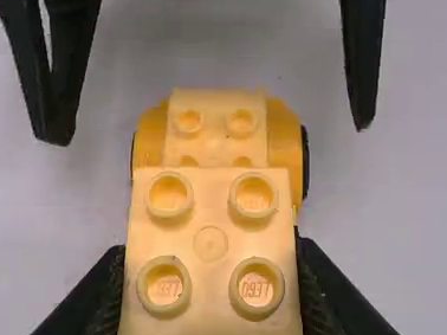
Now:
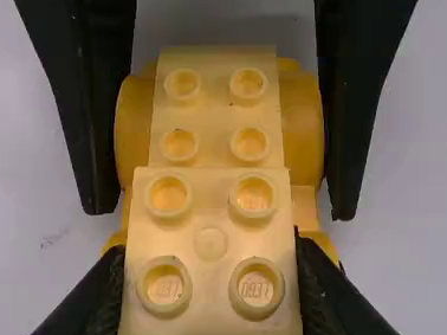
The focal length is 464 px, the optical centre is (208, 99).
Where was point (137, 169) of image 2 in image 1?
moved
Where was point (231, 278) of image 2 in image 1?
moved
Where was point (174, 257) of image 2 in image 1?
moved
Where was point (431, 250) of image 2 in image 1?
[407, 285]
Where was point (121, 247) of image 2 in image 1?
on the gripper
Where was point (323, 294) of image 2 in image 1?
on the gripper
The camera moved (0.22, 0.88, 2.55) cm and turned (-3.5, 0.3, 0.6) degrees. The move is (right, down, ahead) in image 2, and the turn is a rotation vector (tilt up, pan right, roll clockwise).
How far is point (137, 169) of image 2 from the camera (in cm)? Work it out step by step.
Same point in image 1: it moved, so can't triangulate
Estimated depth: about 9.6 cm
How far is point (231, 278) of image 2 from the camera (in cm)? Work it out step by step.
Same point in image 1: it moved, so can't triangulate
Estimated depth: about 8.3 cm
